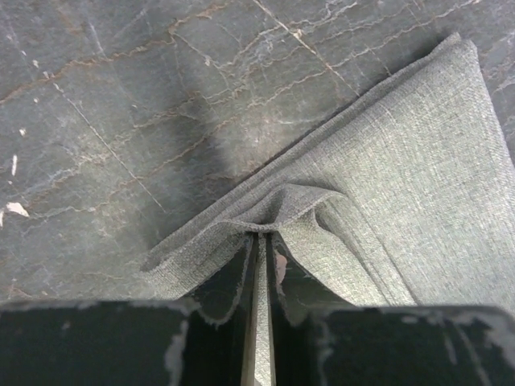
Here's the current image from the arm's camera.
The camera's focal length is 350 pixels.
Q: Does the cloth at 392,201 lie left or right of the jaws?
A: right
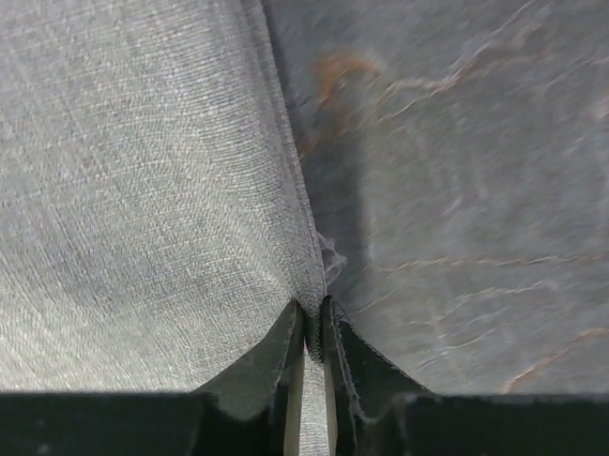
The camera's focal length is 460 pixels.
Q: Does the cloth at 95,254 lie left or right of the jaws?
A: left
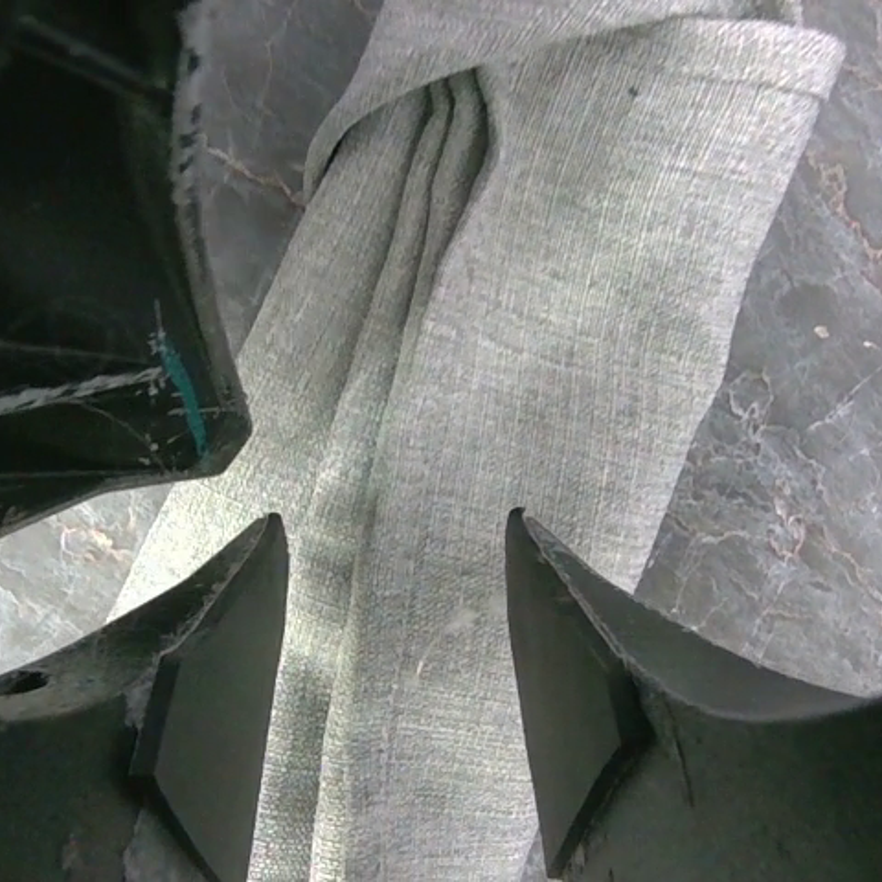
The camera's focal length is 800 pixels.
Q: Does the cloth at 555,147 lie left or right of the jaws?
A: right
